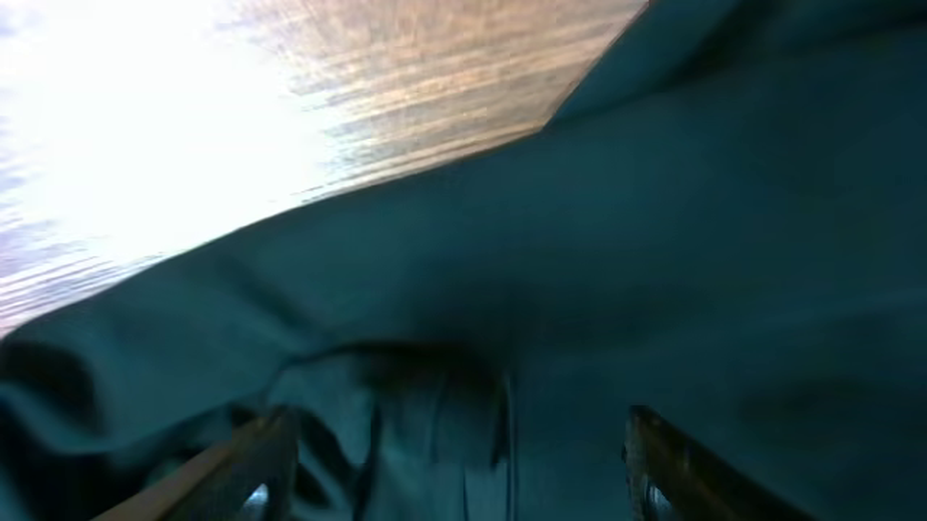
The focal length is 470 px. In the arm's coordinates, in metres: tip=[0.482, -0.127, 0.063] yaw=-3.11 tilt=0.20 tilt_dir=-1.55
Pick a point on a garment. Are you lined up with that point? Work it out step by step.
Garment: at (664, 259)
Where the gripper would land: (460, 324)
Error right in the image ~ 0.063 m
Error up in the image ~ 0.021 m
Image right, in the arm's axes = (cos(yaw), sin(yaw)) = (cos(-3.11), sin(-3.11)) = (-1.000, -0.032)
Image up, in the arm's axes = (-sin(yaw), cos(yaw)) = (0.032, -1.000)
Move = error right * image right + error up * image up = 0.063 * (-1.000, -0.032) + 0.021 * (0.032, -1.000) = (-0.062, -0.023) m
Goal = tip + move = (0.482, -0.127) + (-0.062, -0.023) = (0.420, -0.150) m
Length of the move = sqrt((-0.062)**2 + (-0.023)**2) = 0.066 m
Lined up (within 0.02 m)? 0.066 >= 0.02, so no
